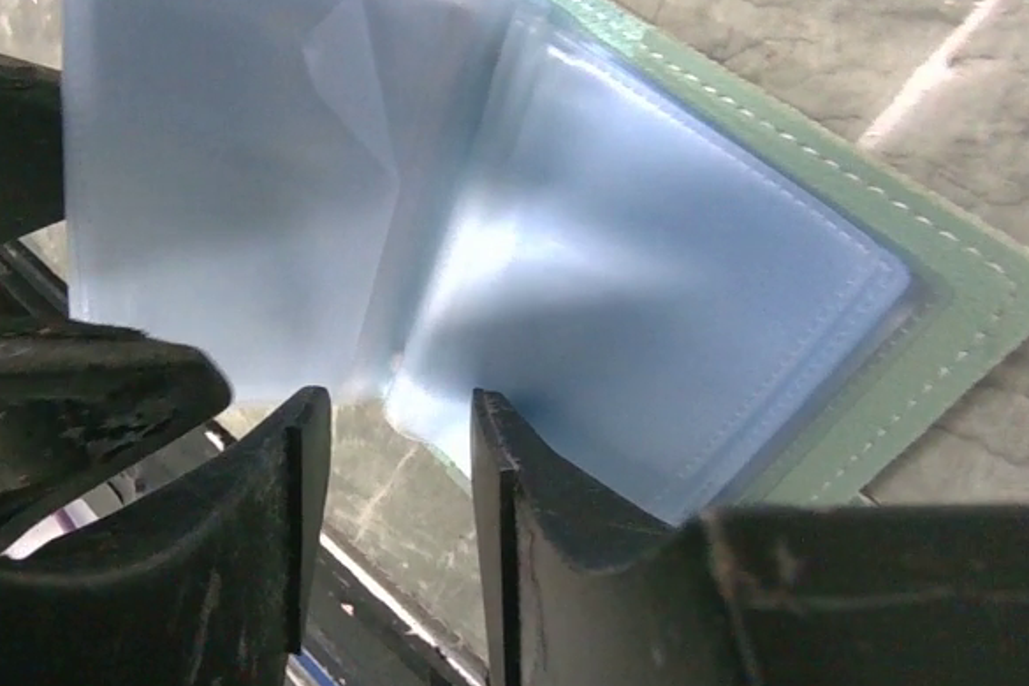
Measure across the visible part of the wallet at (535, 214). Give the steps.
Real size ≈ 12.8 cm
Endpoints: (64, 67), (996, 358)
Size in pixels = √((996 − 64)² + (358 − 67)²) = 976 px
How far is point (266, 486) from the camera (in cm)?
10.0
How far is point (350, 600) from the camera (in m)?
0.229
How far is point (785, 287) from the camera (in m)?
0.106
